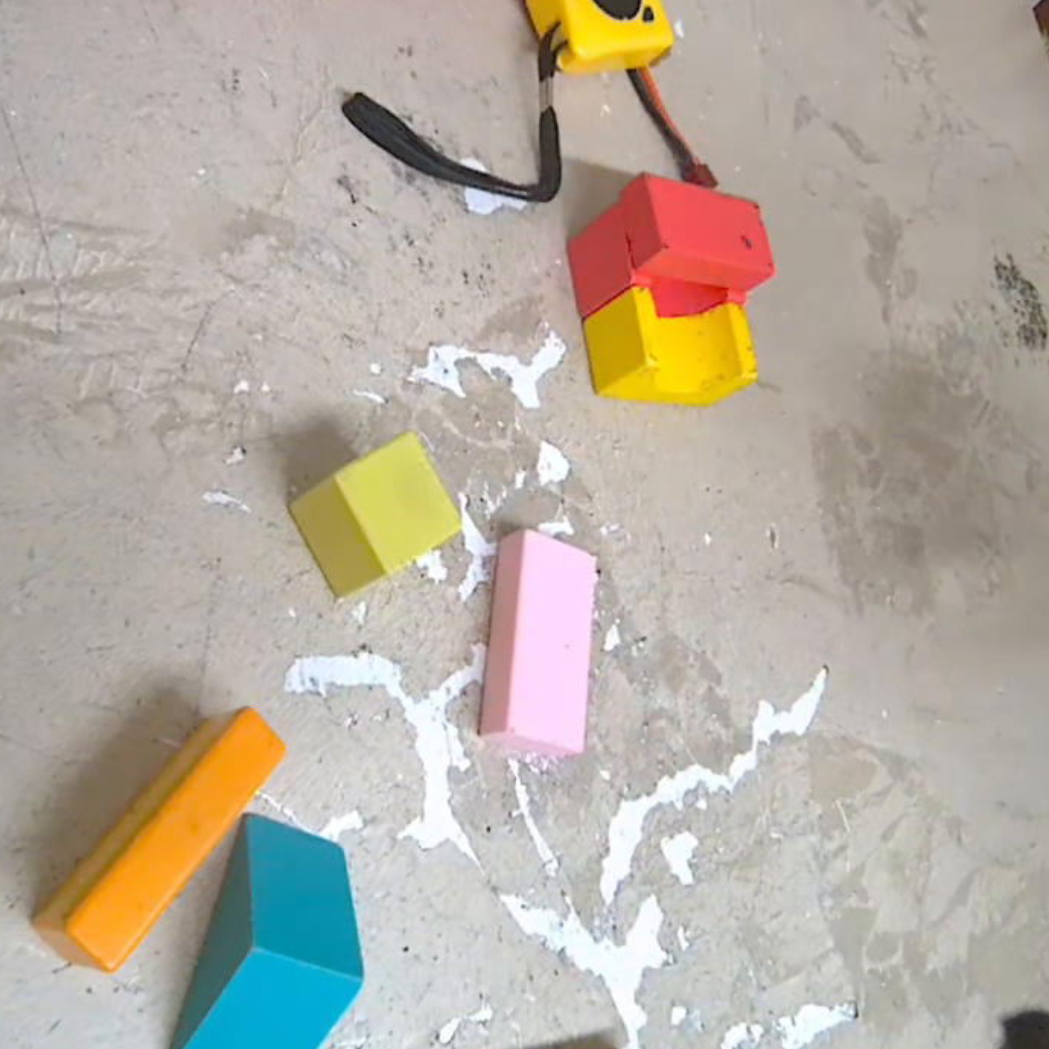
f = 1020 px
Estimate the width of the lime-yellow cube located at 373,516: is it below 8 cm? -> yep
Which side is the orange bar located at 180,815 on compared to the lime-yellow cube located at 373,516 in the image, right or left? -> left
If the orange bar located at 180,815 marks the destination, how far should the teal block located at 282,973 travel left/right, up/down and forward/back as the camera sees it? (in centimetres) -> left by 2.1, up by 3.5, back by 0.7
